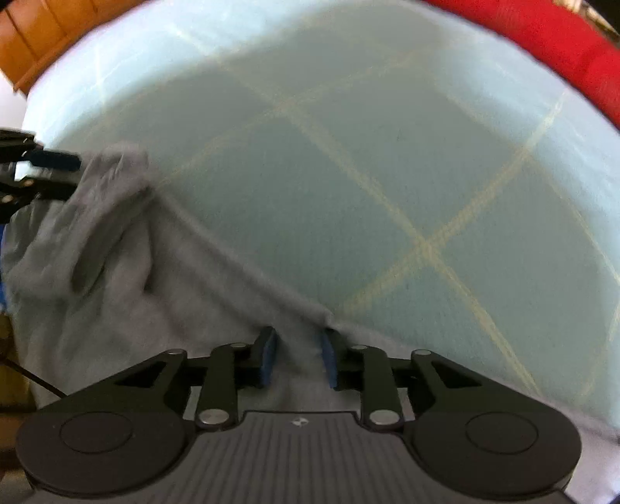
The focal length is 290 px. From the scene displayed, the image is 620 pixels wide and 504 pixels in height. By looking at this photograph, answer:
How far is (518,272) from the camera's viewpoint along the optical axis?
0.15 metres

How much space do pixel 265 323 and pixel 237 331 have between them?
15mm

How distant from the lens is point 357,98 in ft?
0.71

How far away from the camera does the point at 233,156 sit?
0.658 ft

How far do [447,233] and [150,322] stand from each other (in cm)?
18.3

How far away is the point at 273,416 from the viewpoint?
6.4cm

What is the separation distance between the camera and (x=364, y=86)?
0.22 meters

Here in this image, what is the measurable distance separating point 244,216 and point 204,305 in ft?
0.21

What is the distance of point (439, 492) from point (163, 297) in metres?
0.16

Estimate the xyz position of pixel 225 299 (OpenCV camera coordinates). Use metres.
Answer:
(-0.039, 0.015, 0.149)

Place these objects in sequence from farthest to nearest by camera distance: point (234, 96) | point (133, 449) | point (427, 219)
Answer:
point (234, 96) → point (427, 219) → point (133, 449)

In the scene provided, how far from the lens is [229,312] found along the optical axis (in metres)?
0.15

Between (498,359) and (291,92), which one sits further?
(291,92)

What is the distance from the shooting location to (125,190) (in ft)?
0.49

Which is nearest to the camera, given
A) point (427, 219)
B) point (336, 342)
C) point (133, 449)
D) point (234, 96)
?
point (133, 449)

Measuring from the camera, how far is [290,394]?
0.13 meters

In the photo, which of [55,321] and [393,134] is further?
[393,134]

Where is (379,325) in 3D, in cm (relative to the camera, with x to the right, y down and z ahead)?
(4.2, 2.9, 15.0)

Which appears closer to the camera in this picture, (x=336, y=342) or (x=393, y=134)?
(x=336, y=342)

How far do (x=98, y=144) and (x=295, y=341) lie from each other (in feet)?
0.93

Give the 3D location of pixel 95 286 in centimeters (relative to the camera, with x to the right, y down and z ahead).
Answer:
(-13.0, 1.0, 15.4)

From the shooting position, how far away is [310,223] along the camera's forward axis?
0.17 m

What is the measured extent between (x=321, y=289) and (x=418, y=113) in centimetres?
17.3
